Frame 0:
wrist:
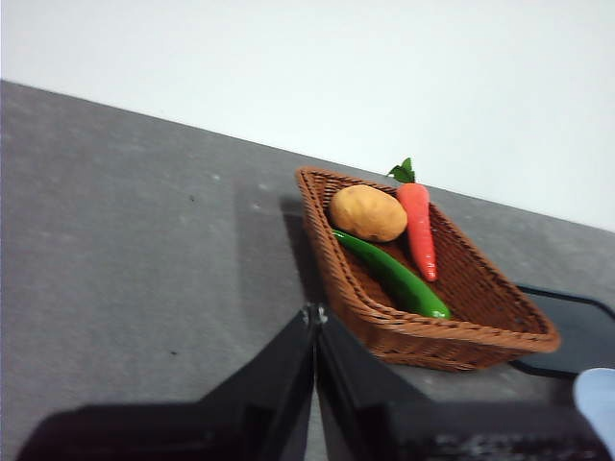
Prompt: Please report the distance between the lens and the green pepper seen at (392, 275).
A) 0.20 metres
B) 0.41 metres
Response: B

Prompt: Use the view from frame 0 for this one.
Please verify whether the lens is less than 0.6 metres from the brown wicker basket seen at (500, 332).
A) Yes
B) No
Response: A

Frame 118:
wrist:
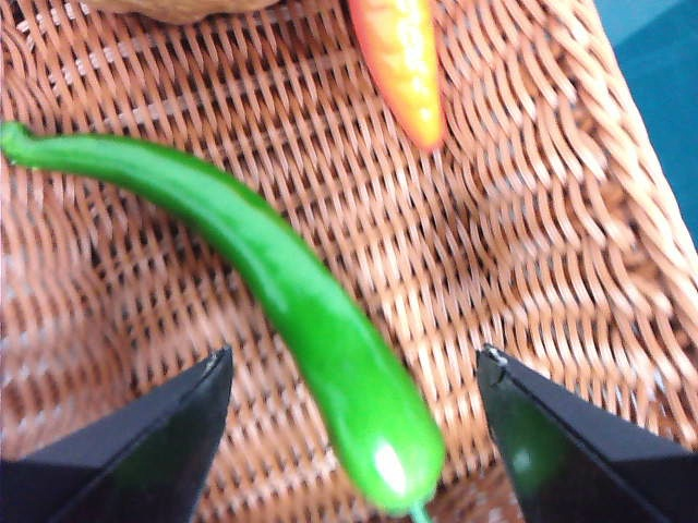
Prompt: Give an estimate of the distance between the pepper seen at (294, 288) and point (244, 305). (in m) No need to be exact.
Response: 0.03 metres.

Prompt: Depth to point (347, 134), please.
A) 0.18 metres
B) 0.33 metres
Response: A

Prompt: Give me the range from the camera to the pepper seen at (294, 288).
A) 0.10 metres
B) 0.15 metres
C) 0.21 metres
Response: B

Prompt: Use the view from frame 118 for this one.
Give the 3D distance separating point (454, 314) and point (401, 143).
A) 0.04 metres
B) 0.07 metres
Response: B

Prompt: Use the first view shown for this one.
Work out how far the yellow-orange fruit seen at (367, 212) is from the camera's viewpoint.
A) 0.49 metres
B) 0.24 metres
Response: A

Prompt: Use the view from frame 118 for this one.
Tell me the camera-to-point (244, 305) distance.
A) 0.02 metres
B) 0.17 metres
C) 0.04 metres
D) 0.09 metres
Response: B

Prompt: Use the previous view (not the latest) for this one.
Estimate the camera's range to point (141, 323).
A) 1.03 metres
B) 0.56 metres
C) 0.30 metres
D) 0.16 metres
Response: C

